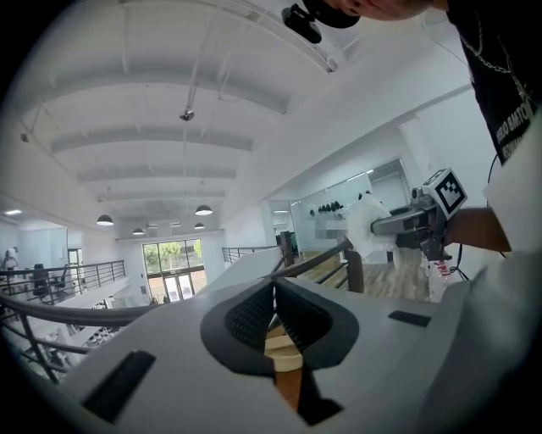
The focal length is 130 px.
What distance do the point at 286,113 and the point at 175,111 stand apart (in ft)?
6.97

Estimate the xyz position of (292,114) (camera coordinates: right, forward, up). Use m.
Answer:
(0.396, 2.022, 1.906)

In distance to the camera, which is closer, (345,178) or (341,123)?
(341,123)

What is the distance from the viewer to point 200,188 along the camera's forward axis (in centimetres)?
455.5

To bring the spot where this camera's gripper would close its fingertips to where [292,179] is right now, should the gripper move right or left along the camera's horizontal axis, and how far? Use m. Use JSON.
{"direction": "right", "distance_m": 0.377}

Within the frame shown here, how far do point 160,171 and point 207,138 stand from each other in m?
1.90

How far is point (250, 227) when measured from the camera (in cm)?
397.8

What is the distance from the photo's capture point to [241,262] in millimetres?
2010

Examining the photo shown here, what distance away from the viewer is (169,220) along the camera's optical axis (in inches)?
189.21

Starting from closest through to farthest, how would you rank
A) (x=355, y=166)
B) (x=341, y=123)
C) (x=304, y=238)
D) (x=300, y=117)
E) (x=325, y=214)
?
(x=341, y=123) < (x=300, y=117) < (x=355, y=166) < (x=325, y=214) < (x=304, y=238)

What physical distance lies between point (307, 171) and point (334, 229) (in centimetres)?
220.6

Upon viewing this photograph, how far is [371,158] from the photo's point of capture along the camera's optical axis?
196.4 centimetres

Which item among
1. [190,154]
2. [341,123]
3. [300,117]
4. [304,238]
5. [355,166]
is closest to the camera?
[341,123]

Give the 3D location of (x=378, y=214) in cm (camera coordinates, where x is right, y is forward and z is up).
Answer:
(20.9, 20.6, 0.4)

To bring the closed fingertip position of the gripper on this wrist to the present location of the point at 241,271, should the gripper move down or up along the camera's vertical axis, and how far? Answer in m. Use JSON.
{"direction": "down", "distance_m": 0.849}

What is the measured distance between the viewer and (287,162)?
229.2cm

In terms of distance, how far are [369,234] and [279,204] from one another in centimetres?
410.3

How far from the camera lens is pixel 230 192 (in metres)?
4.82

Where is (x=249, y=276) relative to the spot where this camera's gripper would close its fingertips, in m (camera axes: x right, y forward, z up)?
(-0.373, 1.874, -0.952)

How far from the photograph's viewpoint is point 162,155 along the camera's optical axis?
253.2 centimetres

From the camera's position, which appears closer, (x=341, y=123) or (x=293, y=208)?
(x=341, y=123)

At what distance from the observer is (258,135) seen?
2.88m

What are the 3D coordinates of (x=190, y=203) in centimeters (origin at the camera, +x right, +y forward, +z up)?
(-354.0, 507.5, 57.6)

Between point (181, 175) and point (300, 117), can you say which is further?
point (181, 175)

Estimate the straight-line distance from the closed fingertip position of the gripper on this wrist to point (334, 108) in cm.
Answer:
225.5

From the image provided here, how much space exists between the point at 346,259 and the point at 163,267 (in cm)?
752.5

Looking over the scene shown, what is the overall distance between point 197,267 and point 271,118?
700.0 cm
